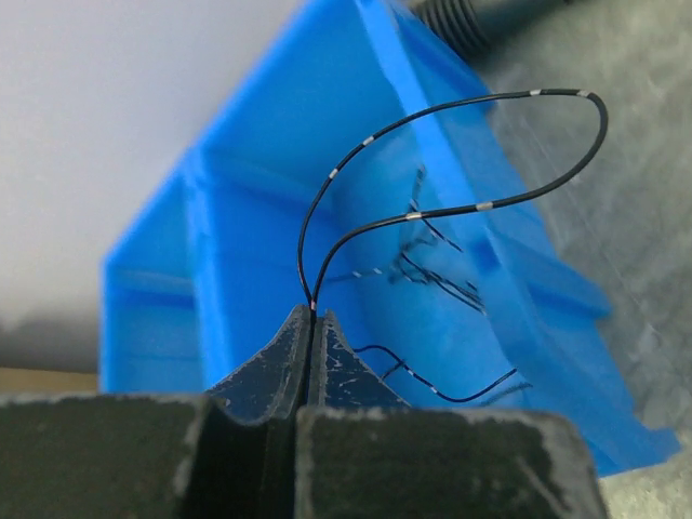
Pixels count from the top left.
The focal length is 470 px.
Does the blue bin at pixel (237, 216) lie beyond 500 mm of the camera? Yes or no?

No

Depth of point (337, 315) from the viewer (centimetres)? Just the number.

29.8

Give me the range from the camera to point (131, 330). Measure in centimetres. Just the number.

36.0

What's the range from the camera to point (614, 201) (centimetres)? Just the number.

22.2

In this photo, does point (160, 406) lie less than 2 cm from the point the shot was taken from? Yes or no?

No

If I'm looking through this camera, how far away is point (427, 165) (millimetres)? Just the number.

161

